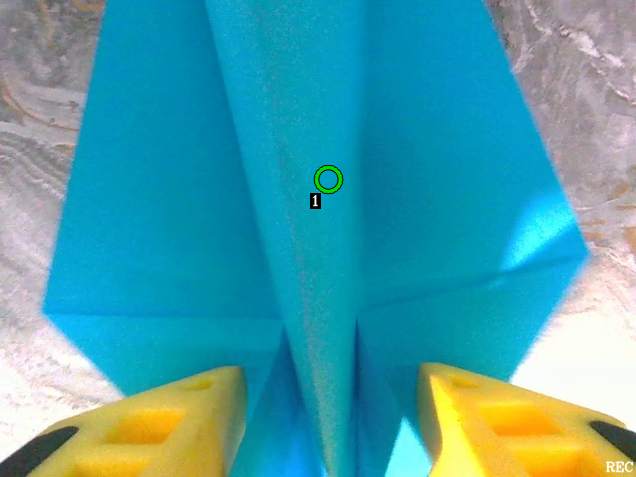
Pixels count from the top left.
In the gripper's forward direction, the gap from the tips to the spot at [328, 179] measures 0.9in.
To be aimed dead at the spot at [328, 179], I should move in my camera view up.
